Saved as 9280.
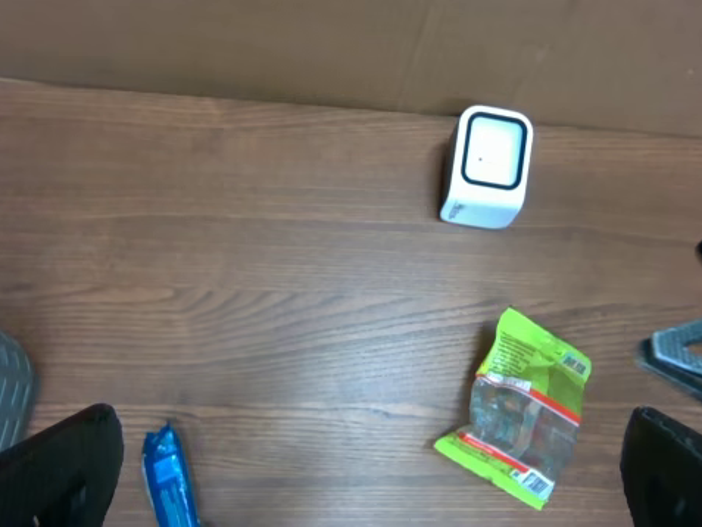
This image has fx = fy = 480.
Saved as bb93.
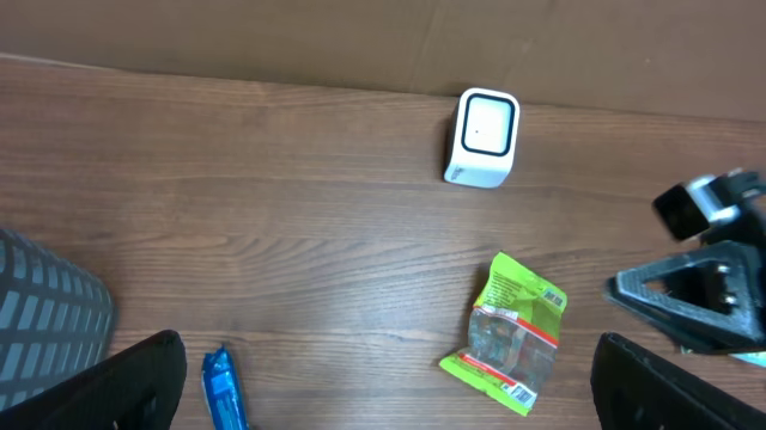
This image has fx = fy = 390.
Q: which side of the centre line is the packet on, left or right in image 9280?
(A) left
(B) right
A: (B) right
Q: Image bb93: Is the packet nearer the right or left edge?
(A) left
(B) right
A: (B) right
